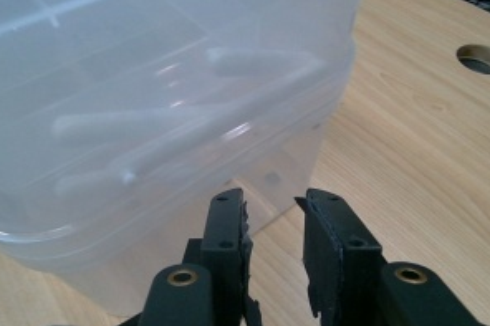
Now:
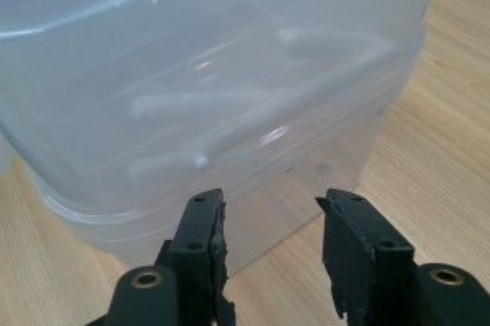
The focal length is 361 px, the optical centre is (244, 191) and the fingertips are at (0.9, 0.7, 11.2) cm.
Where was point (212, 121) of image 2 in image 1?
[140, 138]
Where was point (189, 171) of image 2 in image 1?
[119, 186]
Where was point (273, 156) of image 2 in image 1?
[206, 171]
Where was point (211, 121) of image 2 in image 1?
[138, 138]
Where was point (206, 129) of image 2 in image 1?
[133, 146]
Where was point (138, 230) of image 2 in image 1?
[71, 246]
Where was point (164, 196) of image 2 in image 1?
[95, 211]
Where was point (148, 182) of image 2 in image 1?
[77, 199]
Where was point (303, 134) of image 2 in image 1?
[238, 148]
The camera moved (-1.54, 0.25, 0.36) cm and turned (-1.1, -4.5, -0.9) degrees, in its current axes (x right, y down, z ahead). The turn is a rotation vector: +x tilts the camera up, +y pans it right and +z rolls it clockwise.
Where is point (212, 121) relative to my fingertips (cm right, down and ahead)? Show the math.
Same point in image 1: (140, 138)
Lens distortion: small
Without the rotation = (140, 138) rotated by (1.1, 4.5, 0.9) degrees = (171, 131)
Shift in x = 171 - 212 = -41 px
Pixels from centre = 171 - 244 = -73 px
Depth = (focal length × move right - pixels from centre × move ahead) / shift = (361 × (-1.54) - (-73) × 0.36) / (-41) = (-555.94 - (-26.28)) / (-41) = -529.66 / (-41) = 12.9 cm
Right of the camera = (x - centre x) × depth / focal length = (212 - 244) × 12.9 / 361 = -1.1 cm
Down from the camera = (y - centre y) × depth / focal length = (121 - 191) × 12.9 / 361 = -2.5 cm
Offset = (right, down, depth) - fingertips = (-1.1, -2.5, 12.9) - (0.9, 0.7, 11.2) = (-2.0, -3.2, 1.7) cm
Is that point where the fingertips would close? no
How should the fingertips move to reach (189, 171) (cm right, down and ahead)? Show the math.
Same point in image 1: (119, 186)
Lens distortion: small
Without the rotation = (119, 186) rotated by (1.1, 4.5, 0.9) degrees = (150, 178)
Shift in x = 150 - 189 = -39 px
Pixels from centre = 150 - 244 = -94 px
Depth = (focal length × move right - pixels from centre × move ahead) / shift = (361 × (-1.54) - (-94) × 0.36) / (-39) = (-555.94 - (-33.84)) / (-39) = -522.1 / (-39) = 13.4 cm
Right of the camera = (x - centre x) × depth / focal length = (189 - 244) × 13.4 / 361 = -2.0 cm
Down from the camera = (y - centre y) × depth / focal length = (171 - 191) × 13.4 / 361 = -0.7 cm
Offset = (right, down, depth) - fingertips = (-2.0, -0.7, 13.4) - (0.9, 0.7, 11.2) = (-2.9, -1.4, 2.2) cm
Is that point where the fingertips would close? no
